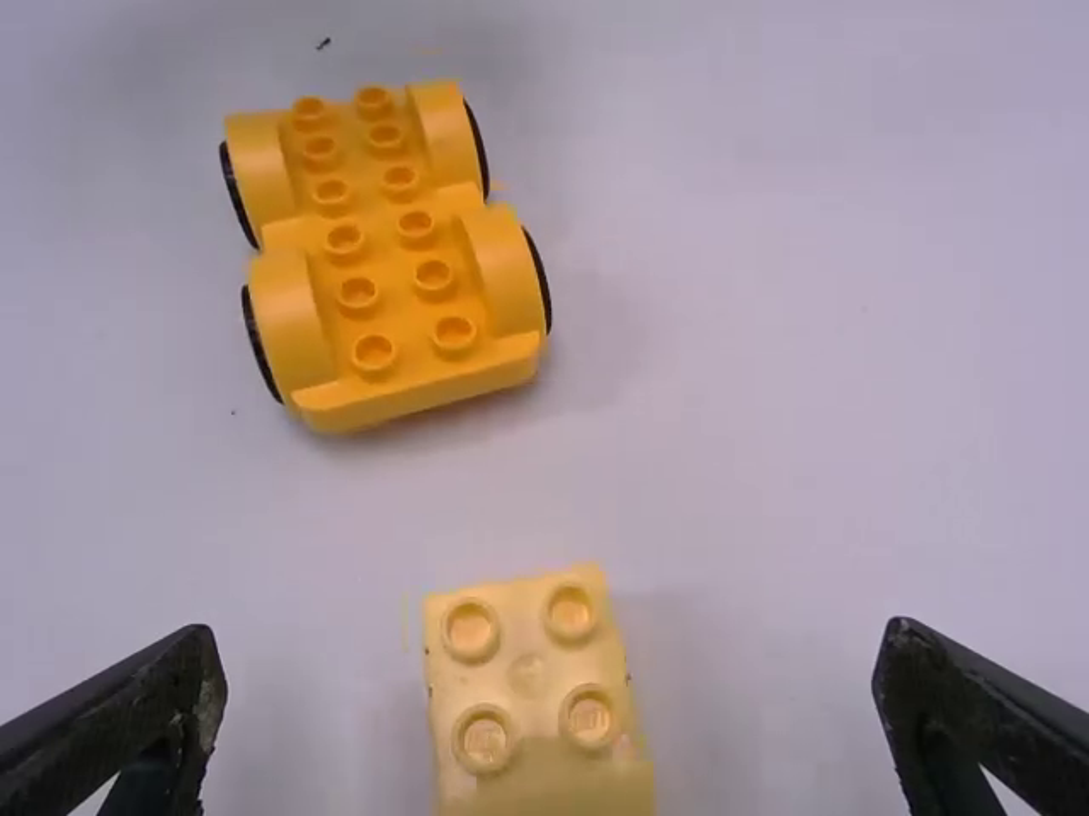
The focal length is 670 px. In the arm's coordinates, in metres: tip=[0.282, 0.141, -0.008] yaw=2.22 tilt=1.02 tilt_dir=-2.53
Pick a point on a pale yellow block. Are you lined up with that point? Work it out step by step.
Pale yellow block: pixel (531, 682)
Going straight down, the gripper lands at: (548, 673)
Offset right in the image ~ -0.003 m
Offset up in the image ~ -0.002 m
Image right, in the arm's axes = (cos(yaw), sin(yaw)) = (cos(2.22), sin(2.22)) = (-0.605, 0.797)
Image up, in the arm's axes = (-sin(yaw), cos(yaw)) = (-0.797, -0.605)
Move = offset right * image right + offset up * image up = -0.003 * (-0.605, 0.797) + (-0.002) * (-0.797, -0.605) = (0.003, -0.001) m
New position = tip + move = (0.282, 0.141) + (0.003, -0.001) = (0.285, 0.140) m
Length of the move = sqrt(0.003**2 + (-0.001)**2) = 0.003 m
Lined up (within 0.02 m)? 0.003 < 0.02, so yes
